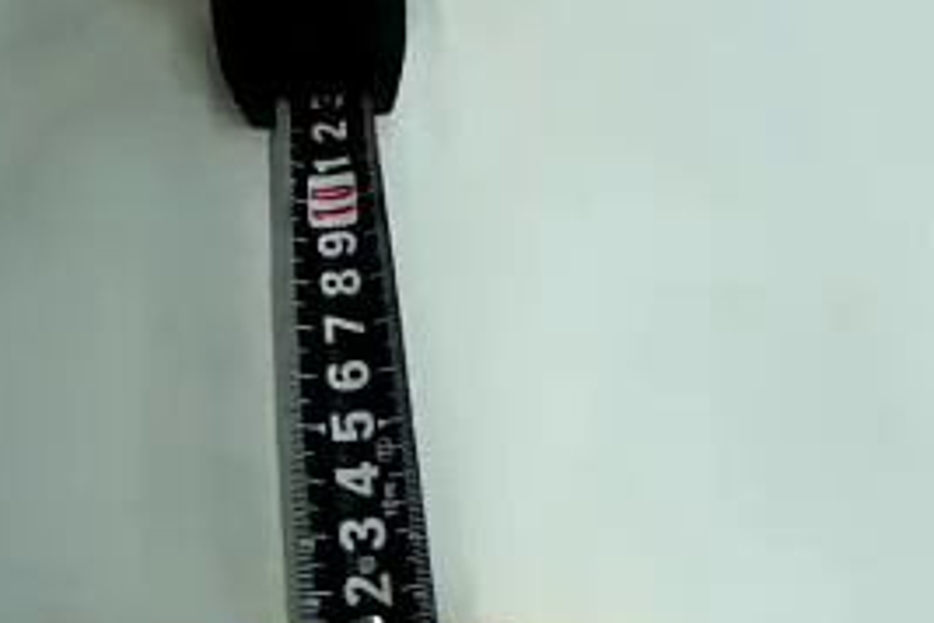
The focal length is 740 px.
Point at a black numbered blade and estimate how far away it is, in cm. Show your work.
Location: (348, 414)
Opposite edges: (282, 413), (408, 401)
Span in the image = √((408 − 282)² + (413 − 401)²) = 127 px
Physical span ≈ 2.3 cm
Depth = focal length × physical span ÷ span in the image = 740 × 2.3 ÷ 127 = 13.4 cm
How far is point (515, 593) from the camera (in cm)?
12.7
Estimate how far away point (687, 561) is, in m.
0.127
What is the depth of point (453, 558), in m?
0.130
